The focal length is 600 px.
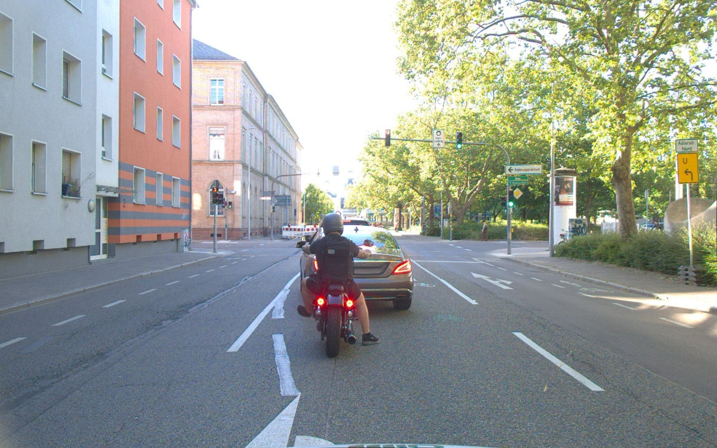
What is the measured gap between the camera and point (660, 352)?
745cm

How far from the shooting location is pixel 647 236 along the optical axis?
18.3 m

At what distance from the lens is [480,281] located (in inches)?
633

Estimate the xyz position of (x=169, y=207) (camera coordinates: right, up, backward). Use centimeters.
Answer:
(-892, 57, -2761)

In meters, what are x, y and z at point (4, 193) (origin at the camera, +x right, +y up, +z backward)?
(-8.66, 0.62, -14.50)

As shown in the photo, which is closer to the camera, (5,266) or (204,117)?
(5,266)

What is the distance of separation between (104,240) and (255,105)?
36.7 m

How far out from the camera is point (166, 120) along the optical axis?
27.1 m

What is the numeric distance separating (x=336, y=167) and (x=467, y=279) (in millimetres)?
36271

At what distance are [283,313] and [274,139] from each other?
2236 inches

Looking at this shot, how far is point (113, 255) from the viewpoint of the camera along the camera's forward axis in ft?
71.7

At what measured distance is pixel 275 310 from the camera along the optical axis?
10597 millimetres

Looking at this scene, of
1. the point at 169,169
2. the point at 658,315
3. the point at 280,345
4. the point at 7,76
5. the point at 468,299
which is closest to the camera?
the point at 280,345

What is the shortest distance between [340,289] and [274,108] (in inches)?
2374

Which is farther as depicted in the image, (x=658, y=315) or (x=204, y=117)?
(x=204, y=117)

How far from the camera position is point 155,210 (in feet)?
84.4

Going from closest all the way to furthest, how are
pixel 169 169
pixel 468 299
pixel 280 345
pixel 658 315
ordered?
pixel 280 345, pixel 658 315, pixel 468 299, pixel 169 169

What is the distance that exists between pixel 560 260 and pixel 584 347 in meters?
17.3

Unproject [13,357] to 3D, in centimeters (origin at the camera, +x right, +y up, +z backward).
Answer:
(-414, -154, -711)

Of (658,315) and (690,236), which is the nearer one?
(658,315)

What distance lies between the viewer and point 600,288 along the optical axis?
49.4ft

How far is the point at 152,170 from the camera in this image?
2533cm

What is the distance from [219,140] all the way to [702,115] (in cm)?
3687
